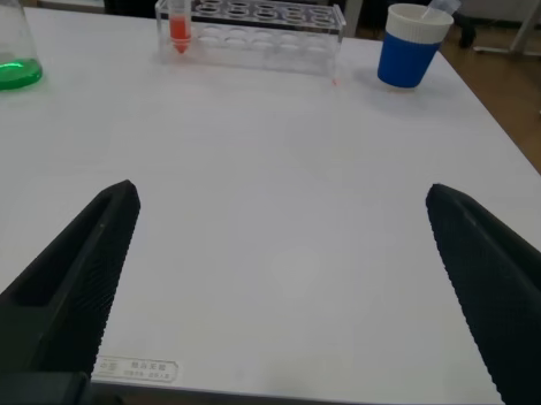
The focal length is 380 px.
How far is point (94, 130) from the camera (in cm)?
38.1
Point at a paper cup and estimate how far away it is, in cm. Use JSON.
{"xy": [414, 35], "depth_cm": 44.3}
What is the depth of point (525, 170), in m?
0.39
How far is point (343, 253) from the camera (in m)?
0.29
